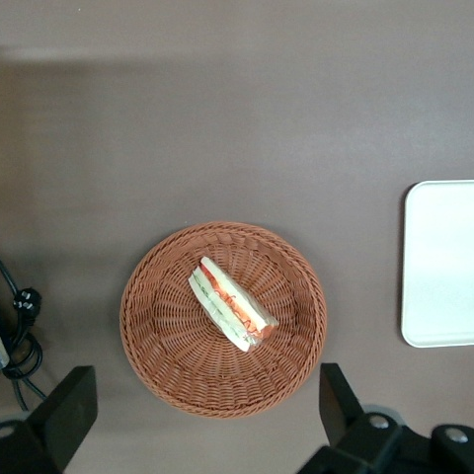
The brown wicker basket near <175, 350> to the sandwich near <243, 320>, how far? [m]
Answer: 0.166 meters
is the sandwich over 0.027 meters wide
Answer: yes
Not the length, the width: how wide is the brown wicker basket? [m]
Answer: 0.290 meters
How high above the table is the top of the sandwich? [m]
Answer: 0.126 meters
